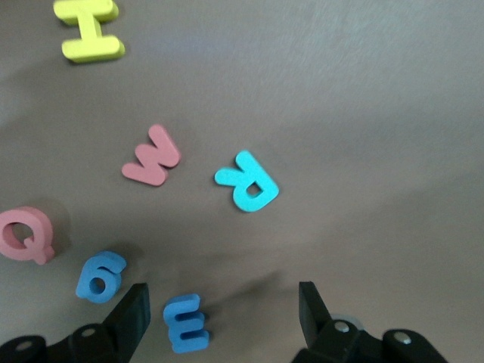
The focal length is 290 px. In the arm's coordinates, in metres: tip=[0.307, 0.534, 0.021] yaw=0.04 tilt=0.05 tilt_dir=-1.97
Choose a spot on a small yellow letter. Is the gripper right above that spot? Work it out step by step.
Small yellow letter: pixel (93, 47)
Spot straight below the gripper: (227, 268)
Offset right in the picture: about -0.070 m
Offset up in the picture: about 0.134 m
Picture right, in the arm's axes = (cos(yaw), sin(yaw)) = (cos(0.04), sin(0.04)) = (0.999, 0.040)
Picture up, in the arm's axes = (-sin(yaw), cos(yaw)) = (-0.040, 0.999)
Move = offset right * picture right + offset up * picture up = -0.070 * (0.999, 0.040) + 0.134 * (-0.040, 0.999) = (-0.075, 0.131) m
Goal = tip + move = (0.307, 0.534) + (-0.075, 0.131) = (0.232, 0.665) m
Distance to move = sqrt((-0.075)^2 + 0.131^2) = 0.151 m
Lined up (within 0.02 m)? 0.151 >= 0.02, so no
